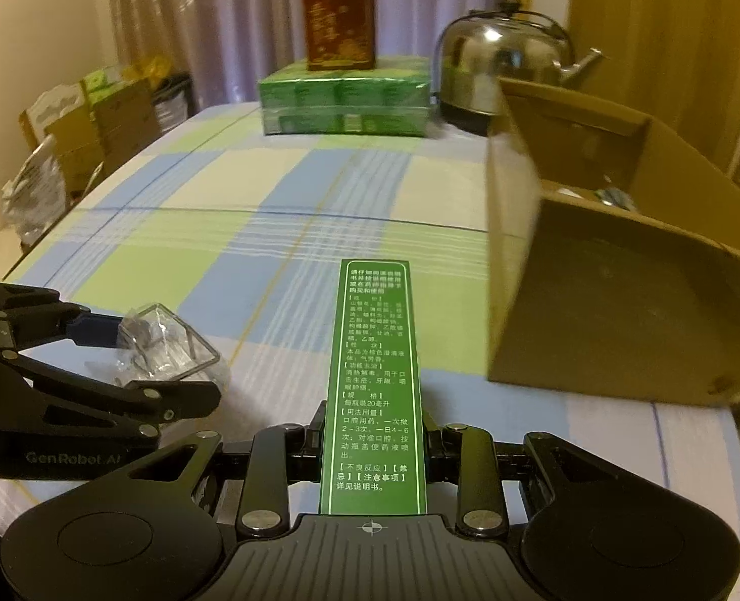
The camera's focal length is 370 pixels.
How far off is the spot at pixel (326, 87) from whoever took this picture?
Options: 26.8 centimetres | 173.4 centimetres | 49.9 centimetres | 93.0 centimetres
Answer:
49.9 centimetres
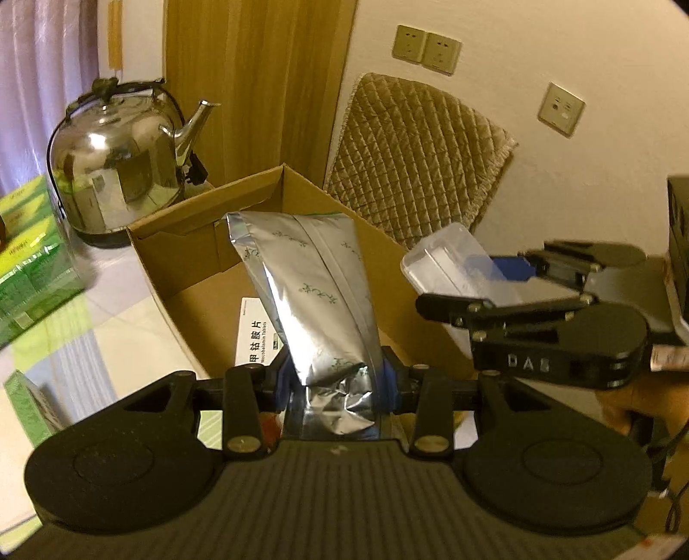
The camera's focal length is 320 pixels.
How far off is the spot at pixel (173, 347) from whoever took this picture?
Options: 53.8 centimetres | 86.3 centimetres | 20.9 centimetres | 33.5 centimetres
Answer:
33.5 centimetres
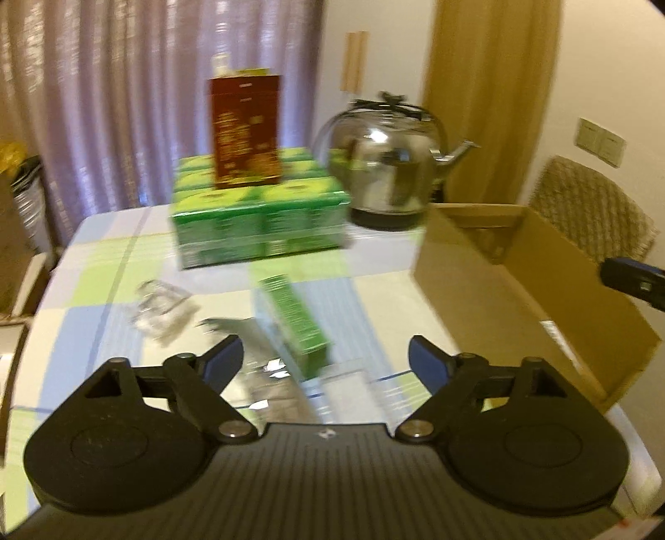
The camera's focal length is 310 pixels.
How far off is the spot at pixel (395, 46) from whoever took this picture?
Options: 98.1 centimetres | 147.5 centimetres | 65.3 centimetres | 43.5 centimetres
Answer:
65.3 centimetres
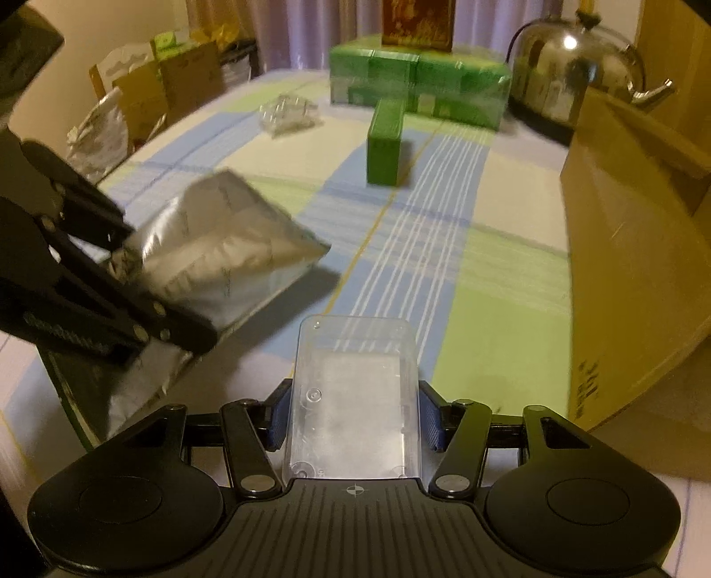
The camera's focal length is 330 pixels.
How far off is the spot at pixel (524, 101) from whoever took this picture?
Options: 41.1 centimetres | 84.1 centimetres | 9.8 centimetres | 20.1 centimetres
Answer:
41.1 centimetres
